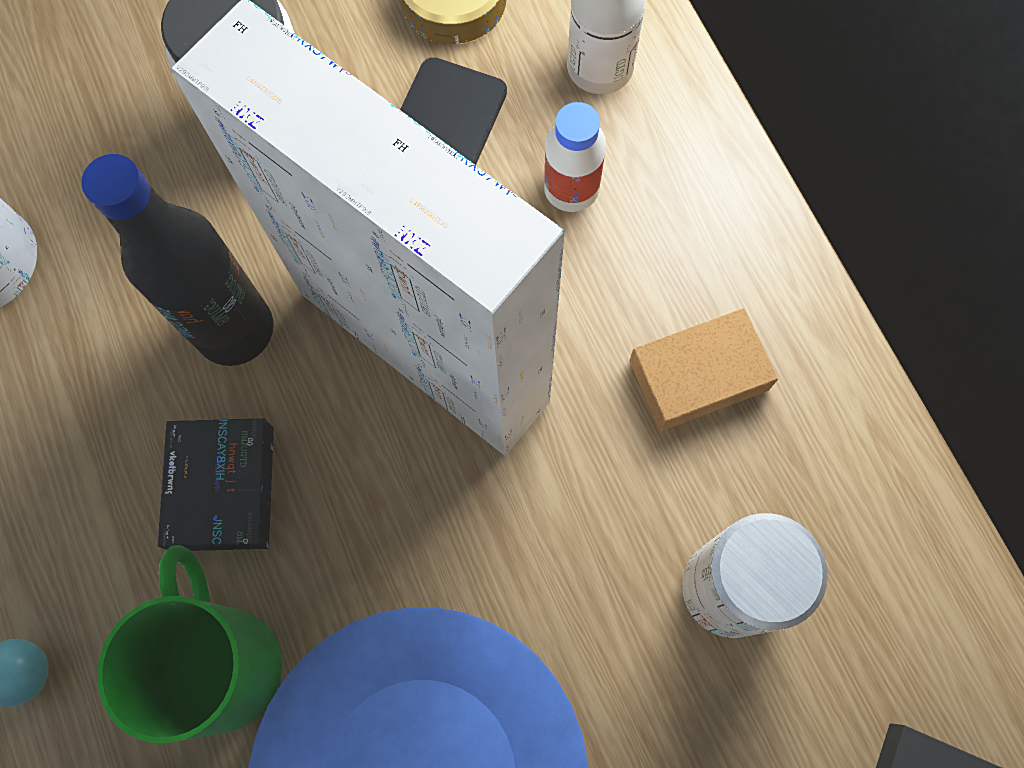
how about the can @ x=755, y=577, is it farther than 40 cm from the camera
Write 1 for yes and 0 for no.
1
Please compare the bottle @ x=180, y=264 and the box @ x=702, y=369 and say which is nearer to the camera.
the bottle
Please tell me the depth of point x=459, y=724 as seen from the camera. Report lengths in centimeters.
66.5 cm
Point x=785, y=551 — depth? Report lengths in centimeters.
57.7 cm
For this image, determine the depth of point x=758, y=5. Report lengths in centimeters.
124.0 cm
Am I right that point x=878, y=309 is closer to the camera than point x=2, y=666, or not? Write 1 for yes and 0 for no.
0
